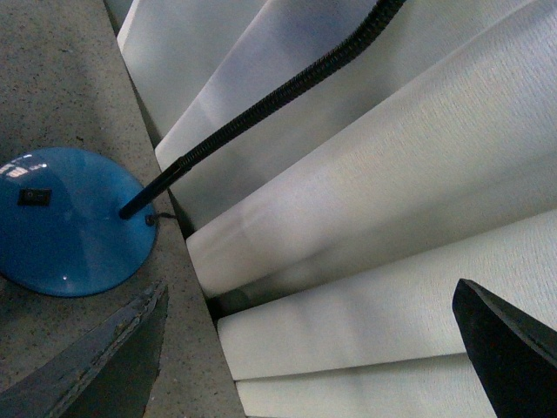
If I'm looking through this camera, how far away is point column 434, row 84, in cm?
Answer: 18 cm
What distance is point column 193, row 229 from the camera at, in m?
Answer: 0.41 m
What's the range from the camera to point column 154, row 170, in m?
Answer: 0.40 m
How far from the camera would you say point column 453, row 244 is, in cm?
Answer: 20 cm
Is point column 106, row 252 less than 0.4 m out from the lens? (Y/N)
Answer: Y
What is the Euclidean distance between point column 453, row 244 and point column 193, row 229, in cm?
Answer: 29 cm
